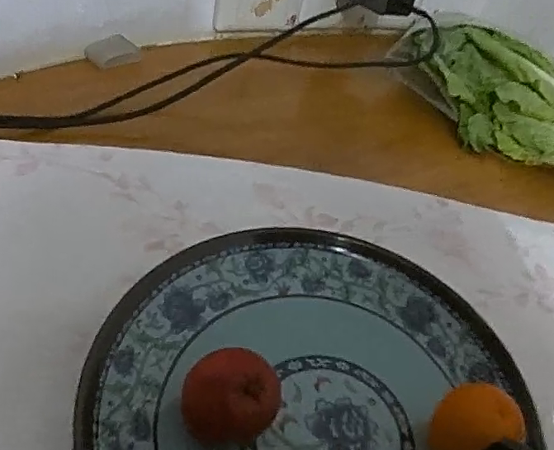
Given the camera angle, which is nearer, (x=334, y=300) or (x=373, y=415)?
(x=373, y=415)

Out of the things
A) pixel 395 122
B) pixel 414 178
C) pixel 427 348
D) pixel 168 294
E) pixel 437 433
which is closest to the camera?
pixel 437 433

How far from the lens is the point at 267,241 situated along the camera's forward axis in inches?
8.26

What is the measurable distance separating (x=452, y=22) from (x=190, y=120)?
253mm

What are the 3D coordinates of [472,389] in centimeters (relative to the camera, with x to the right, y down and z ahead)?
(7.0, 5.4, 16.2)

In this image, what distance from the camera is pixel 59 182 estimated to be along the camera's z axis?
0.787 ft

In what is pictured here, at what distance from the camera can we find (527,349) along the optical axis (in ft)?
0.756

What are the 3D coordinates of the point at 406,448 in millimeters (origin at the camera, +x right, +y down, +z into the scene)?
(50, 80, 170)

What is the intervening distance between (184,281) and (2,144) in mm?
152

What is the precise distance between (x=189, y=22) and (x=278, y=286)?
0.888 ft

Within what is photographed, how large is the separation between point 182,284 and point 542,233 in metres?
0.250

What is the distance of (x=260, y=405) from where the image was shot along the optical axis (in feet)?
0.465

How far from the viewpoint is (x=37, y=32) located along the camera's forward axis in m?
0.311

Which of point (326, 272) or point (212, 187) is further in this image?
point (212, 187)

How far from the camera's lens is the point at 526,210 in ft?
1.107

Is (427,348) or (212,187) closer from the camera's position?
(427,348)

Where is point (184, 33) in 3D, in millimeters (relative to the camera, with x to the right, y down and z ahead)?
(-70, -159, 391)

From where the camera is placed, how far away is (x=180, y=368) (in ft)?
0.554

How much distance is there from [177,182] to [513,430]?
7.61 inches

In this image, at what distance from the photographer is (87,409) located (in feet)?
0.447

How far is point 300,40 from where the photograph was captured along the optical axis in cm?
44.1

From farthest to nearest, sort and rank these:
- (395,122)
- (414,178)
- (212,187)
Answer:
(395,122) > (414,178) > (212,187)

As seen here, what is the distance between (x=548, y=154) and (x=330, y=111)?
0.190 meters
